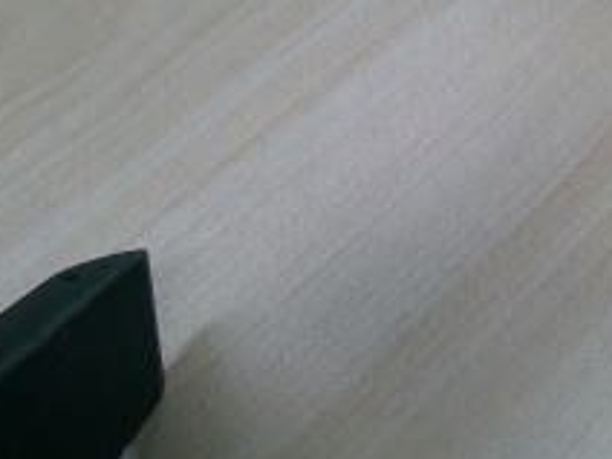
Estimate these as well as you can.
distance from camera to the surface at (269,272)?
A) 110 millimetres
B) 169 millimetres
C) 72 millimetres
A)

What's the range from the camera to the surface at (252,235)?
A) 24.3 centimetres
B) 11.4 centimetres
B)

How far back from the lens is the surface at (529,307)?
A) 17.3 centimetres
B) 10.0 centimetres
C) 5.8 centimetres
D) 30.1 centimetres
B)

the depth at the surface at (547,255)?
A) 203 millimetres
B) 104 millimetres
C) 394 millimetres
B)

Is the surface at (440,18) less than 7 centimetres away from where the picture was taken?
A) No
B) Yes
A)

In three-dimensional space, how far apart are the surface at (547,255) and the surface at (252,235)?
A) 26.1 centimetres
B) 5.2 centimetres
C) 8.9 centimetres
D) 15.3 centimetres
B)

